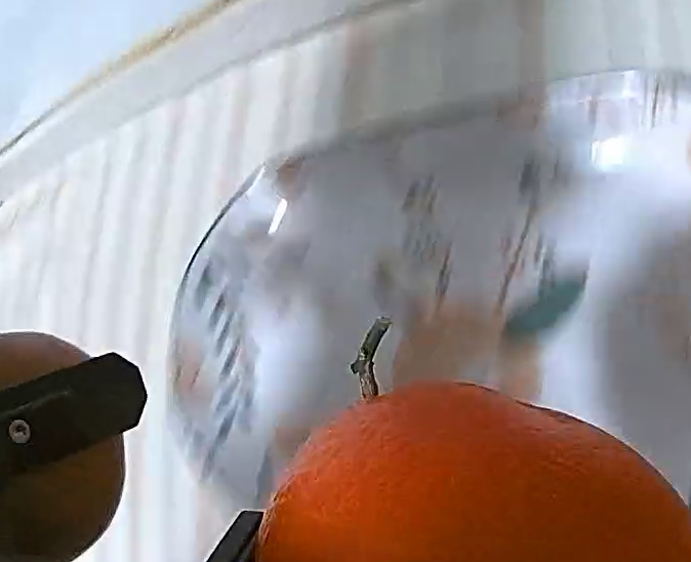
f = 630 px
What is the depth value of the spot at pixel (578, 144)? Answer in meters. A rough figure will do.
0.24
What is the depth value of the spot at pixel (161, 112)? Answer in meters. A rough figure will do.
0.42
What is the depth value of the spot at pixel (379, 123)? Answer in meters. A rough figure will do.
0.30
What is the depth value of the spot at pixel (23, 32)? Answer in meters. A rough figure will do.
0.31
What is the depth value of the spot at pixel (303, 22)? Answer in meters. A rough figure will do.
0.31
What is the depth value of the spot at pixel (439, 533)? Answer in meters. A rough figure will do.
0.08
